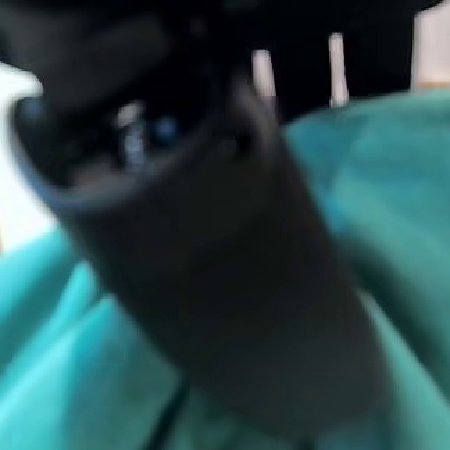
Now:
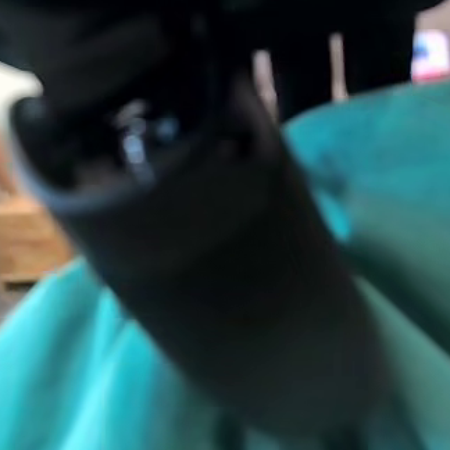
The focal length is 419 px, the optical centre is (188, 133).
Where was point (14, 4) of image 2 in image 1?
on the gripper
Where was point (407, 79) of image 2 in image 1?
on the gripper
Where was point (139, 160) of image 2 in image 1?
on the gripper
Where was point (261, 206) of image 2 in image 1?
on the gripper
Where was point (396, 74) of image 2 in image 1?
on the gripper
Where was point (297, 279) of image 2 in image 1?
on the gripper
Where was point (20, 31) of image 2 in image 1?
on the gripper
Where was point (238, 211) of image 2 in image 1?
on the gripper
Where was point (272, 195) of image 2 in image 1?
on the gripper
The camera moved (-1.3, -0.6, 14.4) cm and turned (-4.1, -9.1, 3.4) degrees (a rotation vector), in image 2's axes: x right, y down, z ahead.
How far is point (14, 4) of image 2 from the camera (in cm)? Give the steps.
Same point in image 1: it moves with the camera, so can't triangulate
Depth by eye ≈ 5.8 cm
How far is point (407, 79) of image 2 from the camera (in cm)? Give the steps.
Same point in image 1: it moves with the camera, so can't triangulate
Depth by eye ≈ 10.7 cm
